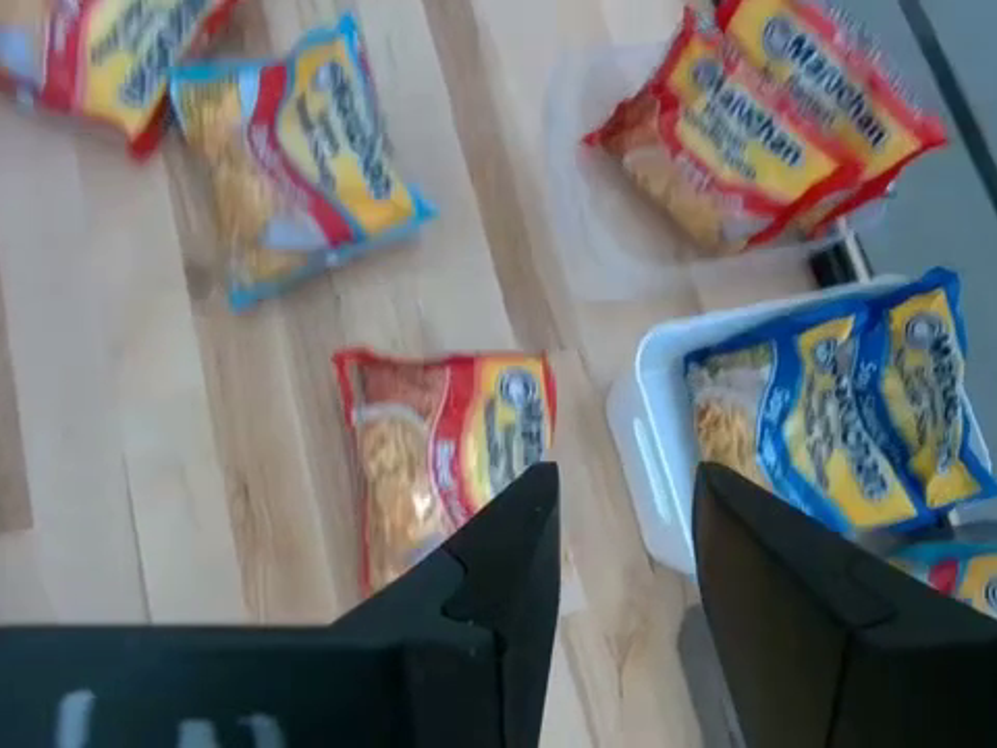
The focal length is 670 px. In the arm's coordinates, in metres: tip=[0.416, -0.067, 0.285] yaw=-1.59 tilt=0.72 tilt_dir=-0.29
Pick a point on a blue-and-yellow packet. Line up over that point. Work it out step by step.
Blue-and-yellow packet: pixel (914, 350)
Spot straight below the gripper: (464, 574)
Error right in the picture ≈ 0.242 m
Error up in the picture ≈ 0.121 m
Picture right, in the arm's axes = (cos(yaw), sin(yaw)) = (cos(-1.59), sin(-1.59)) = (-0.019, -1.000)
Picture up, in the arm's axes = (-sin(yaw), cos(yaw)) = (1.000, -0.019)
Move = error right * picture right + error up * picture up = 0.242 * (-0.019, -1.000) + 0.121 * (1.000, -0.019) = (0.116, -0.244) m
Goal = tip + move = (0.416, -0.067) + (0.116, -0.244) = (0.532, -0.311) m
Length of the move = sqrt(0.116^2 + (-0.244)^2) = 0.270 m
Lined up before moving (within 0.02 m)? 0.270 >= 0.02, so no
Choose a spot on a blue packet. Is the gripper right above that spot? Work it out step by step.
Blue packet: pixel (281, 125)
Spot straight below the gripper: (464, 574)
Error right in the picture ≈ -0.116 m
Error up in the picture ≈ 0.231 m
Picture right, in the arm's axes = (cos(yaw), sin(yaw)) = (cos(-1.59), sin(-1.59)) = (-0.019, -1.000)
Picture up, in the arm's axes = (-sin(yaw), cos(yaw)) = (1.000, -0.019)
Move = error right * picture right + error up * picture up = -0.116 * (-0.019, -1.000) + 0.231 * (1.000, -0.019) = (0.233, 0.112) m
Goal = tip + move = (0.416, -0.067) + (0.233, 0.112) = (0.649, 0.045) m
Length of the move = sqrt(0.233^2 + 0.112^2) = 0.259 m
Lined up (within 0.02 m)? 0.259 >= 0.02, so no
